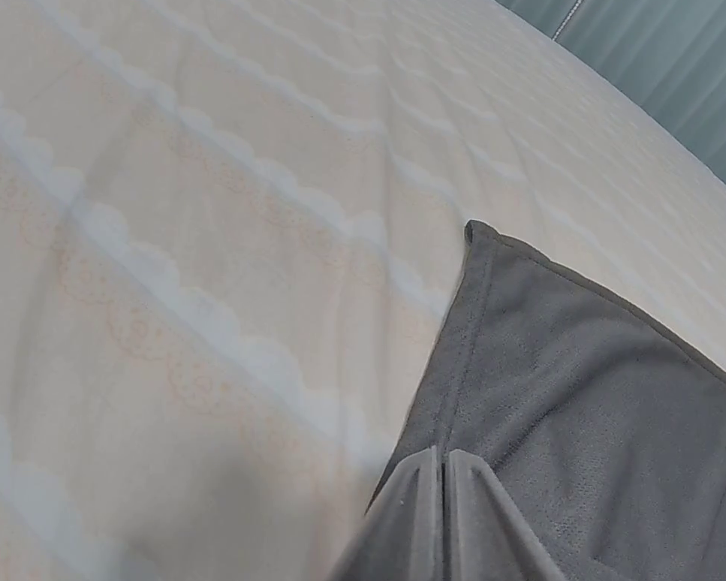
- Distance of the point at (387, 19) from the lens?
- That's 41.0cm.
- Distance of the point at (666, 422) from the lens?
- That's 17.0cm.
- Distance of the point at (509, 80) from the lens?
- That's 44.8cm.
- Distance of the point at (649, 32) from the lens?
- That's 91.4cm.
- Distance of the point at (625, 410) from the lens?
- That's 16.6cm.
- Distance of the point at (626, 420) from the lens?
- That's 16.2cm.
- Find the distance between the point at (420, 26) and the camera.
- It's roughly 44.4cm from the lens.
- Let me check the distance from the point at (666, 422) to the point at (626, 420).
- Roughly 3.7cm.
